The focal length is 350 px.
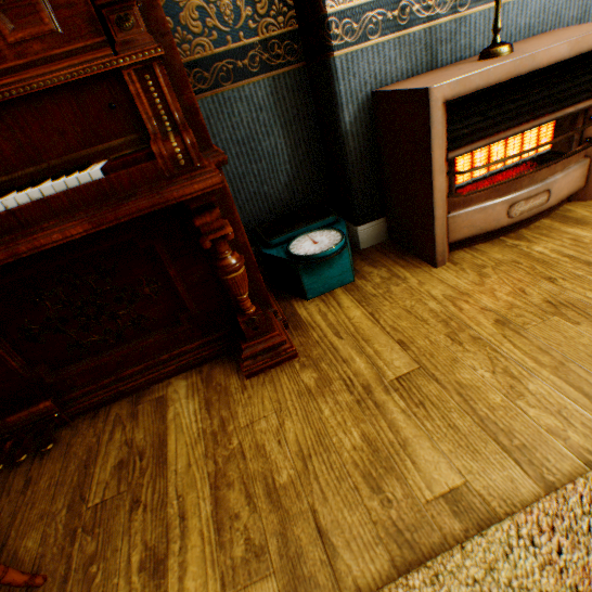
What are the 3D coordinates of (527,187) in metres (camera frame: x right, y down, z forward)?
(1.27, -0.59, 1.90)

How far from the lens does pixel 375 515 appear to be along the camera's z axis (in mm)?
1008

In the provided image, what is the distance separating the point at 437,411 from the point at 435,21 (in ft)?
6.57

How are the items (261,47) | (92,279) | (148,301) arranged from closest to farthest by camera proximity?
(92,279) < (148,301) < (261,47)

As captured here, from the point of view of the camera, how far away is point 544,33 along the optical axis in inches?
82.7

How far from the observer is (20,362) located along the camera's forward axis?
1.56 meters

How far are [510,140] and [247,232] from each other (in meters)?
1.66

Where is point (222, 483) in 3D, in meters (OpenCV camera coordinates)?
(-0.26, 0.67, 1.22)

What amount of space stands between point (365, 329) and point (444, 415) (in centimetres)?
58

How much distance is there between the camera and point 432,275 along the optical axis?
75.6 inches

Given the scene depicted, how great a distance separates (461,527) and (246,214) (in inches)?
79.8

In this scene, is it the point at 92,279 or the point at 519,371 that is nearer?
the point at 519,371

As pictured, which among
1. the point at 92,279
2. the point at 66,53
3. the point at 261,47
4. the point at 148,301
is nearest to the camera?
the point at 66,53

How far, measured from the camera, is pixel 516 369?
1.29 m

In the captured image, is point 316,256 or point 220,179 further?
point 316,256

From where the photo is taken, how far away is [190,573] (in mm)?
1011

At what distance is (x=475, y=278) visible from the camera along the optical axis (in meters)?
1.81

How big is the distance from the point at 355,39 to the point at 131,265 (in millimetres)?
1579

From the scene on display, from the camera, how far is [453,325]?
1.56 m

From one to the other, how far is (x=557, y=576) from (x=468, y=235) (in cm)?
159

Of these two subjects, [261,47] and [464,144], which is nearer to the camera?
[464,144]

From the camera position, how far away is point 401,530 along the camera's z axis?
3.15ft

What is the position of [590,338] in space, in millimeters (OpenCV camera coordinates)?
(1132, 166, 1318)
